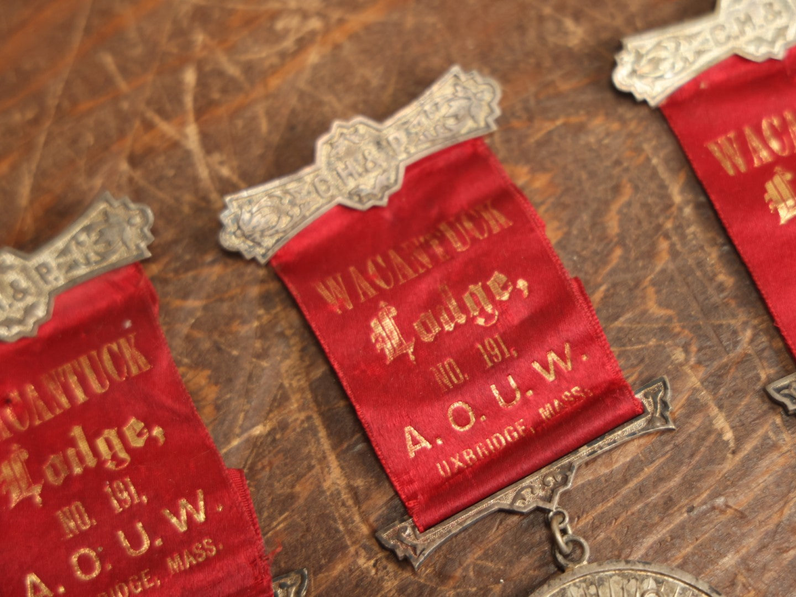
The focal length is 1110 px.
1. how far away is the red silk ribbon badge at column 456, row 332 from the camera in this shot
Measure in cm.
17
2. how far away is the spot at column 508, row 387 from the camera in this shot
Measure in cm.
17
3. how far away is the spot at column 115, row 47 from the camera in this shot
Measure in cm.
19
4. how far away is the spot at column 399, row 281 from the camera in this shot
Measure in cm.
18
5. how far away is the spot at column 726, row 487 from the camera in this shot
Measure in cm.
17
